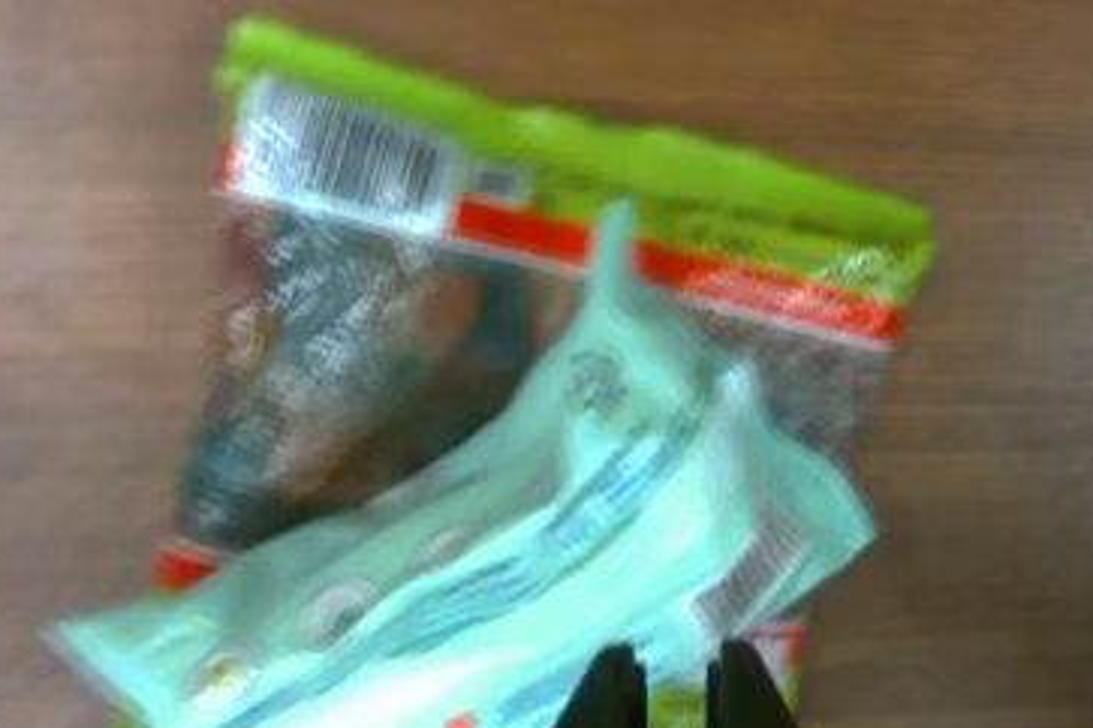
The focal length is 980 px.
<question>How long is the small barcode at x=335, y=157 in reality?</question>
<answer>It's about 4.1 centimetres long.</answer>
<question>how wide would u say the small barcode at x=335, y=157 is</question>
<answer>I'd put it at 2.1 centimetres.</answer>
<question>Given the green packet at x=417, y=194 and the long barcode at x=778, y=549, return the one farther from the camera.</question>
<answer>The green packet is further away.</answer>
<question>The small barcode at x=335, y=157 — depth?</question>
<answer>Maybe 19.2 centimetres.</answer>
